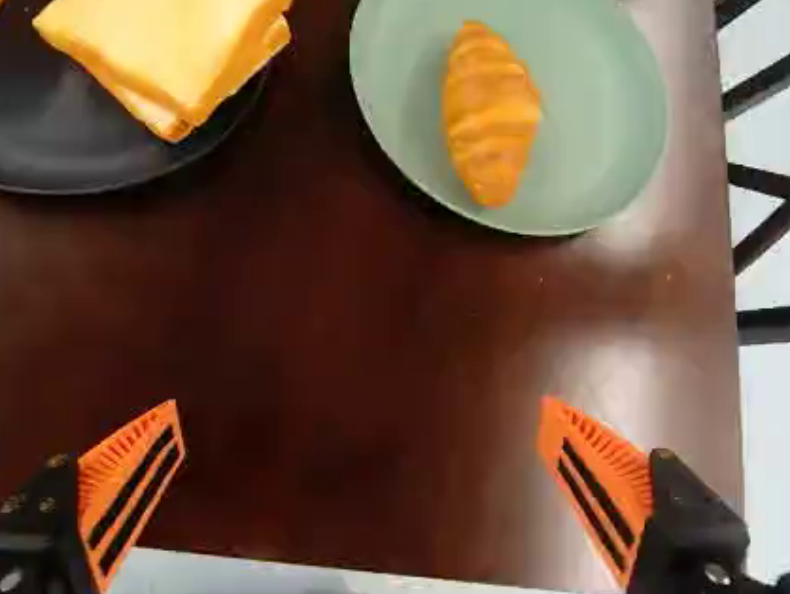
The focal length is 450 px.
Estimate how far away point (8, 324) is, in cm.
25.4
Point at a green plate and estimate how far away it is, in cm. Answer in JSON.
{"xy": [600, 139], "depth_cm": 34.6}
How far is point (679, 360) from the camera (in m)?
0.32
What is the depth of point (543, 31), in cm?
35.8
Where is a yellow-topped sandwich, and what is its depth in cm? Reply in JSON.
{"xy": [172, 19], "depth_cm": 26.3}
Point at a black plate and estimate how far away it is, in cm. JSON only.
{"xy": [12, 120], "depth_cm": 27.5}
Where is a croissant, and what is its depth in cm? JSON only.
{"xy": [490, 97], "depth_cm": 29.6}
